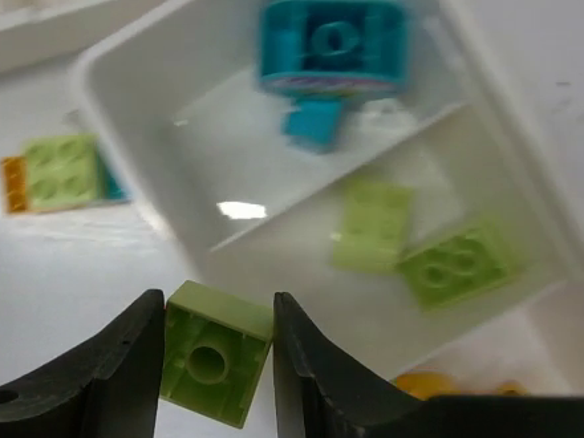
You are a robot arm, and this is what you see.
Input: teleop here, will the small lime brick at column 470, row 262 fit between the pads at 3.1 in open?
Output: Yes.
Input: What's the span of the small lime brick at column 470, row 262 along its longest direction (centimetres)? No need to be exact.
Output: 5 cm.
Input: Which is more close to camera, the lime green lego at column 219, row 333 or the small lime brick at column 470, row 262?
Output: The lime green lego.
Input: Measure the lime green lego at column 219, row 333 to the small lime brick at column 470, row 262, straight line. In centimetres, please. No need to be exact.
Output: 17 cm.
